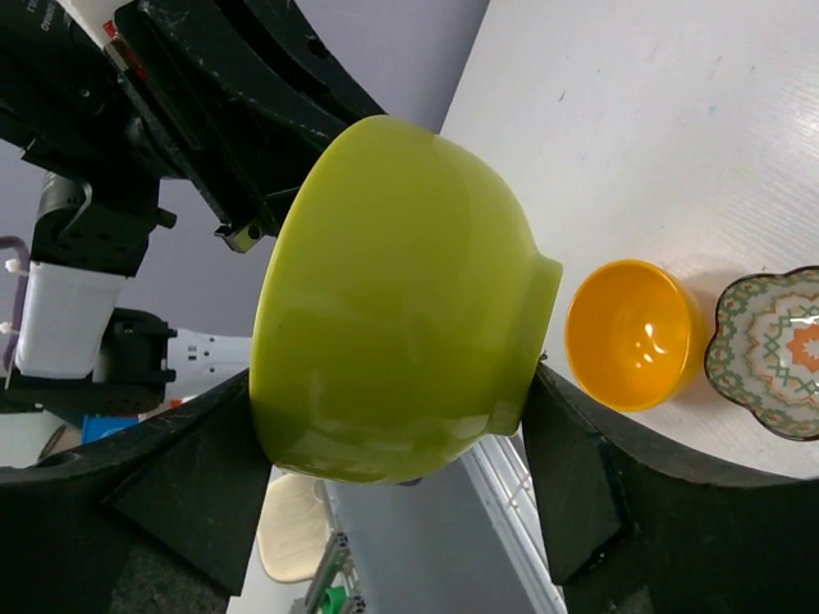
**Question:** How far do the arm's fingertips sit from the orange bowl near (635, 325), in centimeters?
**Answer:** The orange bowl near (635, 325) is 30.7cm away.

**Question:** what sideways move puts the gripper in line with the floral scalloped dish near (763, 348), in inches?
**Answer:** Something like 9.0in right.

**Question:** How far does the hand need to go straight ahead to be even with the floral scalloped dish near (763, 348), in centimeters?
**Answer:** About 10.6cm along the axis.

